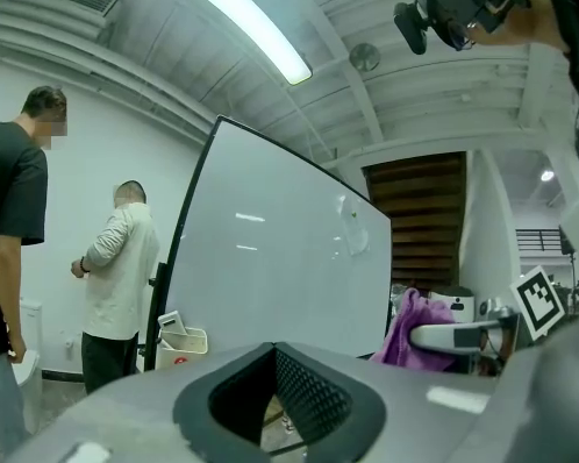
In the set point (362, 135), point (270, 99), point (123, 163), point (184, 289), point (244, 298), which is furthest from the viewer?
point (362, 135)

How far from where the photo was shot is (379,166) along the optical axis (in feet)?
6.996

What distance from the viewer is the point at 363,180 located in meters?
2.291

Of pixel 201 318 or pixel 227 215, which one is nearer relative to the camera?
pixel 201 318

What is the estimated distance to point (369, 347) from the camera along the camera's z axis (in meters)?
0.857

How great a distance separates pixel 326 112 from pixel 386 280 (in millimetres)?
1704

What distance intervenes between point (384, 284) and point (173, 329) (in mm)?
1112

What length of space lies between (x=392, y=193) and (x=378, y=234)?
1.526 m

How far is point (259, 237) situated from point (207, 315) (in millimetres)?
304

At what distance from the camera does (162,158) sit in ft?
4.944

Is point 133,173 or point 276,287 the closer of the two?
point 276,287

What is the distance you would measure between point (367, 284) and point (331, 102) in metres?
1.712

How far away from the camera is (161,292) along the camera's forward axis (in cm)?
38.8

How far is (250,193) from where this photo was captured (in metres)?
0.611

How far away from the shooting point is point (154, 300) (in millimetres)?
373

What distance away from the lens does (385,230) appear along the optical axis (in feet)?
3.692

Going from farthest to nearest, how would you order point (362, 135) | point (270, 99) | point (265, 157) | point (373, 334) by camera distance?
point (362, 135) > point (270, 99) > point (373, 334) > point (265, 157)

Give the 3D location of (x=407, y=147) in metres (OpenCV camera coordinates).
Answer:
(1.219, -0.887, 1.621)

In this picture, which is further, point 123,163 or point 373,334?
point 123,163

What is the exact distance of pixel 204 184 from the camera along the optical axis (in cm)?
52.2

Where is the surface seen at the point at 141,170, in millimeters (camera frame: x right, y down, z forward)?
(-1399, -640, 1344)

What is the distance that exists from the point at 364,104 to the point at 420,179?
124.5cm

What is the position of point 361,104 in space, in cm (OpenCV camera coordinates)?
(64.0, -112.2, 137.4)
